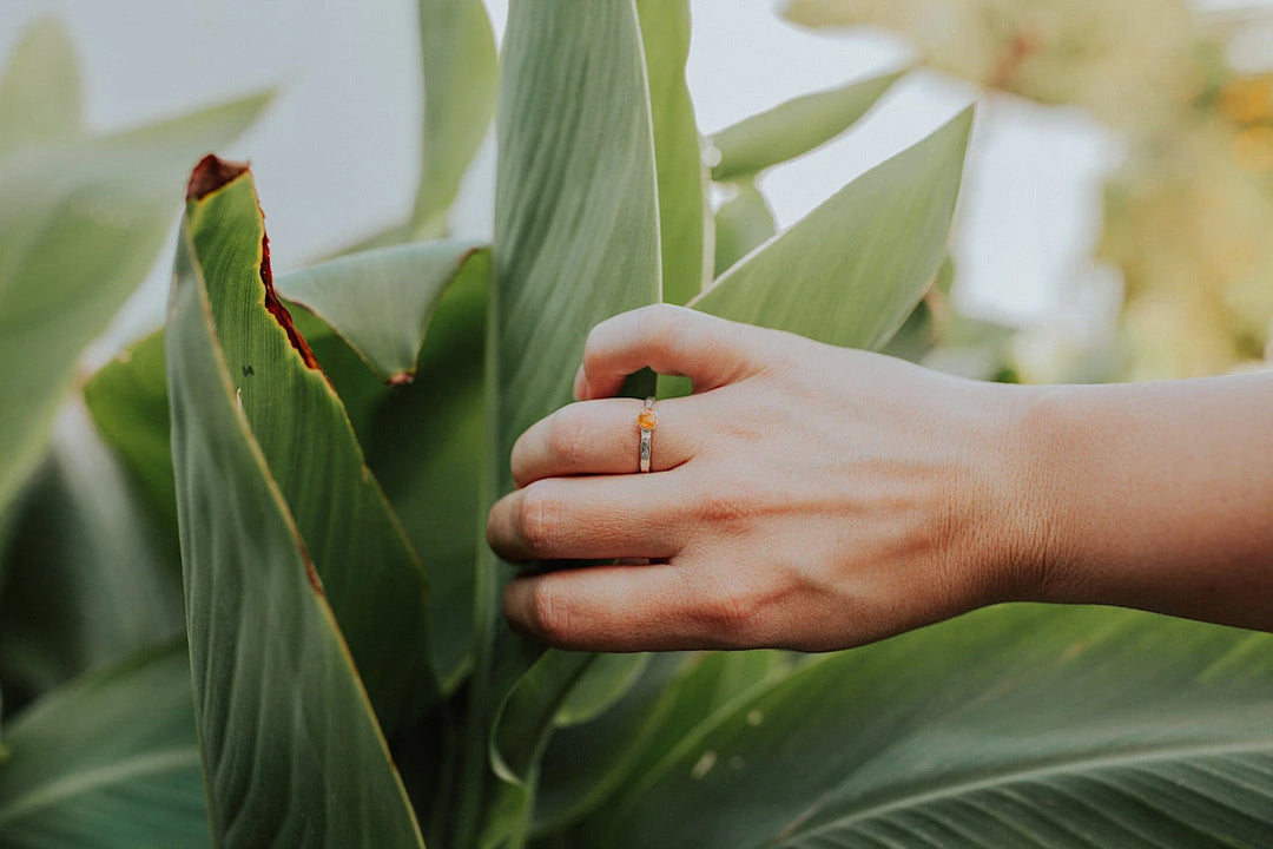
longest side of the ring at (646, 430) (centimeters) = 1.9
